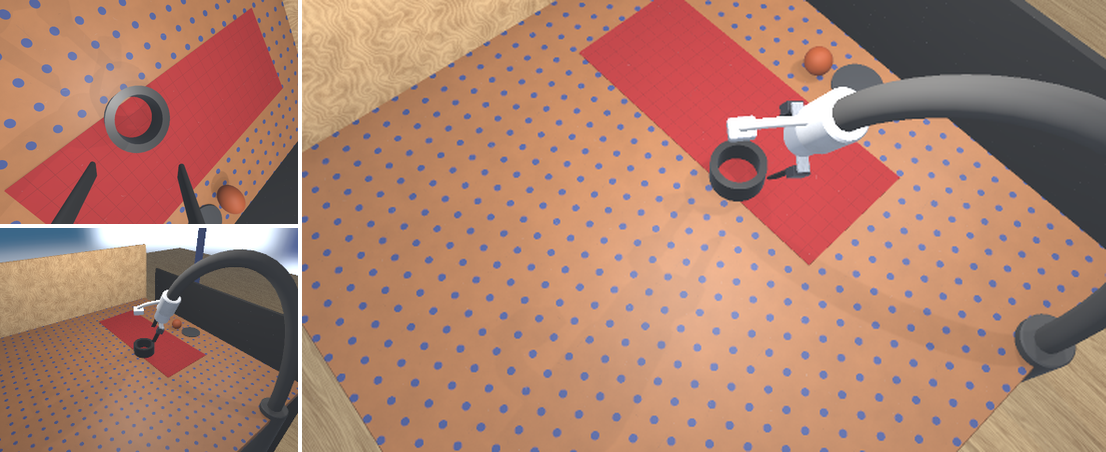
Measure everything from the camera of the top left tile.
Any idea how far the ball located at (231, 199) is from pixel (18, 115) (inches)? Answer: 16.5
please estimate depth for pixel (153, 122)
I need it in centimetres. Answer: 24.9
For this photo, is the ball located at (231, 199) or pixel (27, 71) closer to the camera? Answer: pixel (27, 71)
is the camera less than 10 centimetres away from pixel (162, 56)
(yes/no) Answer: no
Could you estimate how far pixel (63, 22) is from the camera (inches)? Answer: 8.1
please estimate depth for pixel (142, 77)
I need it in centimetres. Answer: 25.3
